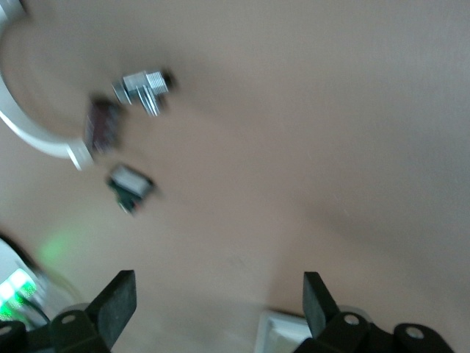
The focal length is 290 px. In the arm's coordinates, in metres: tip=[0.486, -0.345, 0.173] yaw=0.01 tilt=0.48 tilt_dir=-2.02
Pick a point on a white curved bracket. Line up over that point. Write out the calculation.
White curved bracket: at (51, 143)
Spot straight below the gripper: (263, 156)
Gap right in the image ≈ -0.266 m
Gap up in the image ≈ 0.003 m
Image right, in the arm's axes = (cos(yaw), sin(yaw)) = (cos(0.01), sin(0.01)) = (1.000, 0.010)
Image up, in the arm's axes = (-sin(yaw), cos(yaw)) = (-0.010, 1.000)
Move = gap right × image right + gap up × image up = -0.266 × (1.000, 0.010) + 0.003 × (-0.010, 1.000) = (-0.266, 0.000) m
Target = tip + move = (0.486, -0.345) + (-0.266, 0.000) = (0.220, -0.345) m
Distance to move = √((-0.266)² + 0.000²) = 0.266 m
Lined up to begin with (within 0.02 m)? 0.266 ≥ 0.02, so no
